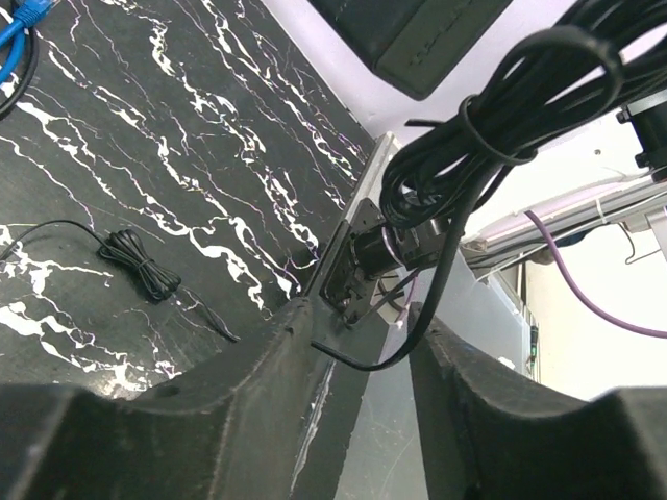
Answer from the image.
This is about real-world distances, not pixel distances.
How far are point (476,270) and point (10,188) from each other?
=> From point (476,270) to point (10,188) it is 74.2 centimetres.
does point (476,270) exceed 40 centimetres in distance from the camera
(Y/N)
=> Y
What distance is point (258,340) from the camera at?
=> Relative to the camera, point (258,340) sits at a depth of 10.7 centimetres.
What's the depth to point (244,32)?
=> Point (244,32) lies at roughly 58.9 centimetres from the camera.
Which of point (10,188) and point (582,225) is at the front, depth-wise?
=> Of point (10,188) and point (582,225), nearest the camera position is point (10,188).
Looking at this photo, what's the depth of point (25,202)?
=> The z-distance from the camera to point (25,202) is 32.8 centimetres.
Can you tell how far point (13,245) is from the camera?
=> The z-distance from the camera to point (13,245) is 30.5 centimetres.
